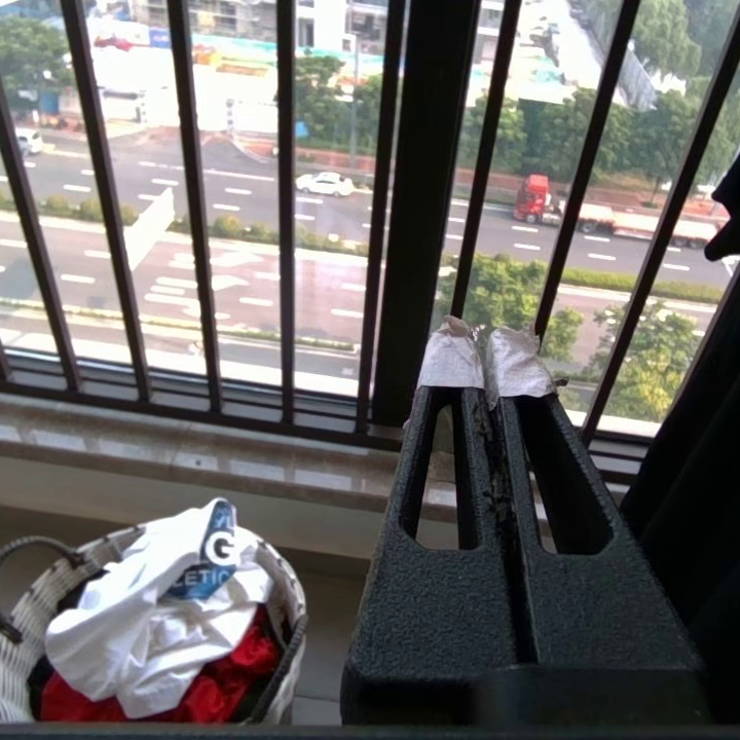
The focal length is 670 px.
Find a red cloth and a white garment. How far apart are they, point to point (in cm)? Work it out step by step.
Red cloth: pixel (218, 690), depth ≈ 79.4 cm
White garment: pixel (131, 643), depth ≈ 75.4 cm
Offset in the image plane ≈ 11.2 cm
Depth offset = 79.4 - 75.4 = 4.0 cm
Total distance = sqrt(offset in the image plane^2 + depth offset^2) = sqrt(11.2^2 + 4.0^2) = 11.9 cm
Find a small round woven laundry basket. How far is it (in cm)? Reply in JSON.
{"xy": [22, 628], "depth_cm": 86.7}
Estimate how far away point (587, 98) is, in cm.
83.0
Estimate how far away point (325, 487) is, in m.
1.15
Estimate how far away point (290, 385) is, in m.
1.17
